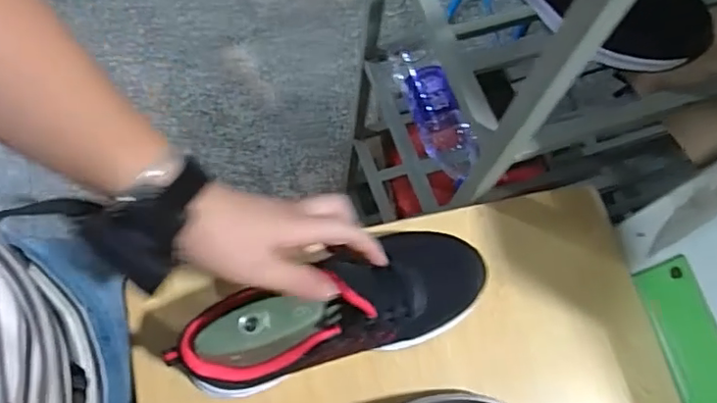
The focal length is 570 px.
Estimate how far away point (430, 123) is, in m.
0.714
